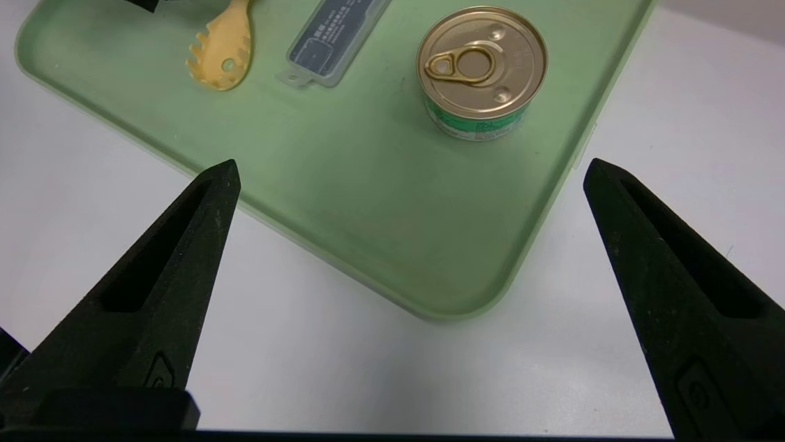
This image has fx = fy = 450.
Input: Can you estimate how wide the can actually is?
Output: Around 2.6 inches
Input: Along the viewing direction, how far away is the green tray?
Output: Around 10.1 inches
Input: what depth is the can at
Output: Around 9.3 inches
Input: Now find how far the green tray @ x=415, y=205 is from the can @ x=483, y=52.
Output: Around 3.5 inches
